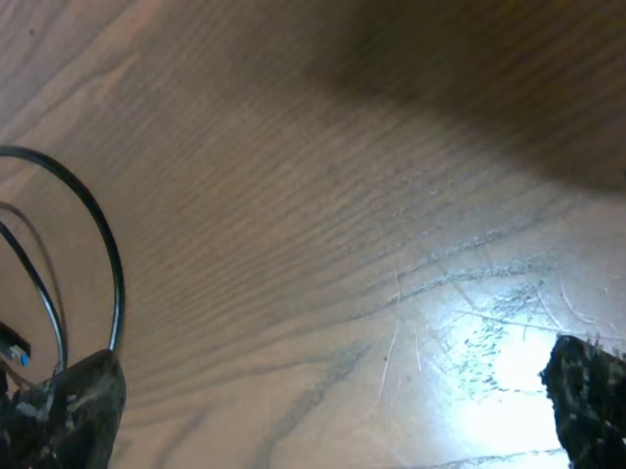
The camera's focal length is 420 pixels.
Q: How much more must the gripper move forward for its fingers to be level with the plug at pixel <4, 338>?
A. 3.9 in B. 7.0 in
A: B. 7.0 in
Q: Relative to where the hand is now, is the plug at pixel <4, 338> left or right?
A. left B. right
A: A. left
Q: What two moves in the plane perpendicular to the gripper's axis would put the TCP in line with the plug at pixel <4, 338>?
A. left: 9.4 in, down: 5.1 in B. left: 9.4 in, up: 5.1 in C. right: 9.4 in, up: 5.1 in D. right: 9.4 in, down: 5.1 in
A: A. left: 9.4 in, down: 5.1 in
